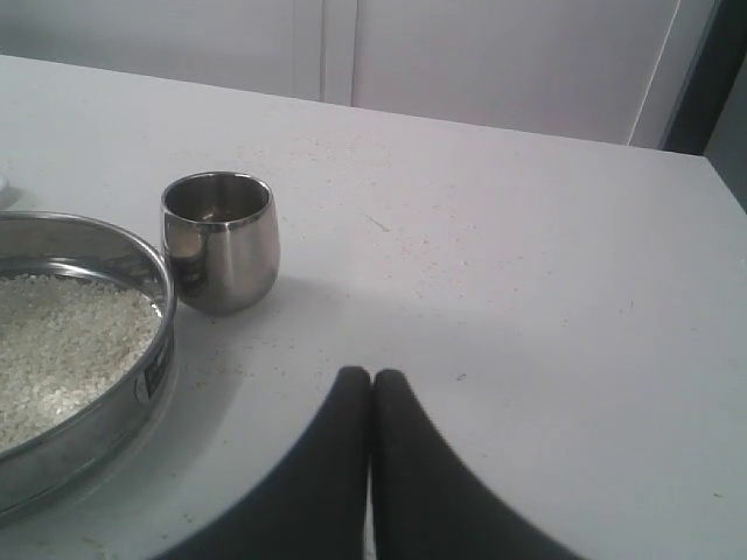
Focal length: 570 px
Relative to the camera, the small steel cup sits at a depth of 0.354 m.
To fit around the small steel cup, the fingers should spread 0.075 m.
